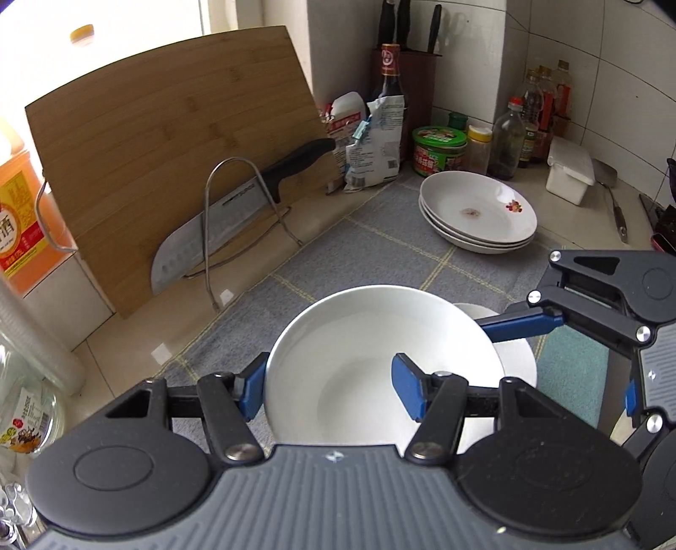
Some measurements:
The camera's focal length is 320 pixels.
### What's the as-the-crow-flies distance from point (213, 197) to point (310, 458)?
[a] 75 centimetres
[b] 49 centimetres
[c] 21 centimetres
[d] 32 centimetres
d

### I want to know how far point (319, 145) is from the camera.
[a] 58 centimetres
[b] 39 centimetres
b

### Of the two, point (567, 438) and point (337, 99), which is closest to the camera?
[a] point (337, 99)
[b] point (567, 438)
b

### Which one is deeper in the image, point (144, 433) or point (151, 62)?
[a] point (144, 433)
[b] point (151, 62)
b

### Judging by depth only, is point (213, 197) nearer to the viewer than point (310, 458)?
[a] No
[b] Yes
a

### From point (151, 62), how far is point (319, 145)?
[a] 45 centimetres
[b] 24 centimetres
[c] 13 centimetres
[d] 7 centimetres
b

